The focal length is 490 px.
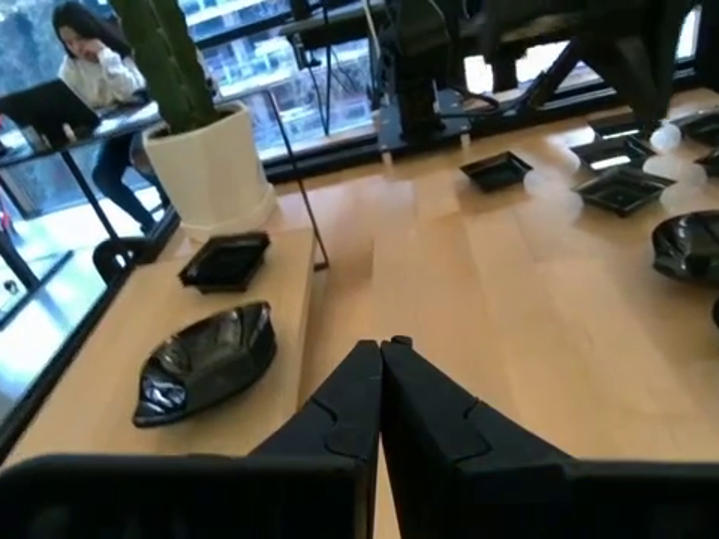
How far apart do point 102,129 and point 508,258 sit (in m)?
1.714

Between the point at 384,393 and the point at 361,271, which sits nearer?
the point at 384,393

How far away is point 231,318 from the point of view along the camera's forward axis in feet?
1.052

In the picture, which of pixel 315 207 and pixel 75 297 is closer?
pixel 315 207

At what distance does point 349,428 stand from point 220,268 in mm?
358

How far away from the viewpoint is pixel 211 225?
1.925 ft

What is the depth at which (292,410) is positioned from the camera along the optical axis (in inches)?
11.53

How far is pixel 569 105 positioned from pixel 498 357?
0.457 metres

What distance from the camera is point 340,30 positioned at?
3.608 ft

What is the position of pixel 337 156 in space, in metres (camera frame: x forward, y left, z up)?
(0.706, 0.032, 0.164)

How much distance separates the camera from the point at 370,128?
30.51 inches

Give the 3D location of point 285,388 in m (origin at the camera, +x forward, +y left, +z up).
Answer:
(0.309, 0.048, -0.077)

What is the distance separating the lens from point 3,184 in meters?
3.192

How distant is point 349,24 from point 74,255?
244.4 centimetres

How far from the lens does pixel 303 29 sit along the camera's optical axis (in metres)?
1.116

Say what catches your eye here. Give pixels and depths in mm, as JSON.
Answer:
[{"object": "small square plate", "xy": [228, 259], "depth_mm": 409}, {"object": "leaf-like plate", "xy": [207, 360], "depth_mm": 299}]

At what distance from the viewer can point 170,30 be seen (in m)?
0.508

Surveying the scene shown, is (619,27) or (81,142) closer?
(619,27)
